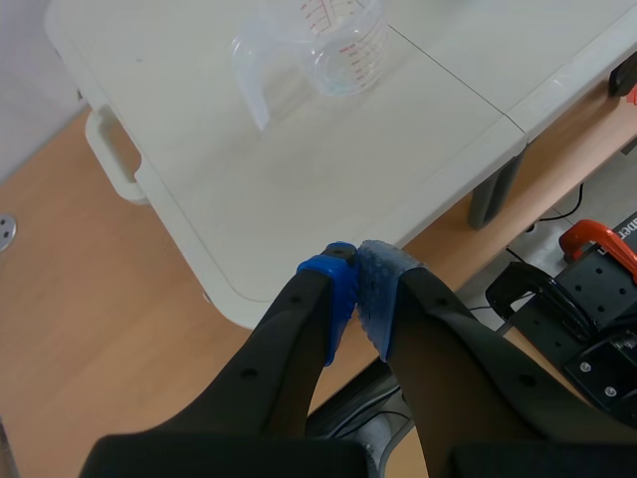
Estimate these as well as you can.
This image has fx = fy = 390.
Input: Out of the spot at (320, 209) and the spot at (286, 296), which is closer in? Tell me briefly.
Output: Should be the spot at (286, 296).
Input: Does the spot at (522, 101) lie beyond 60 centimetres of the camera? True or false?
Output: False
Input: The spot at (286, 296) is how far from the spot at (320, 209)? Tell me briefly.
Output: Around 22.6 centimetres.
Input: What depth does the camera see the spot at (50, 48) at? Tell me briefly.
Output: The depth is 66.0 centimetres.
Input: What's the distance to the spot at (134, 40) from the camera position? Tell me briefly.
Output: The spot at (134, 40) sits about 43.6 centimetres away.
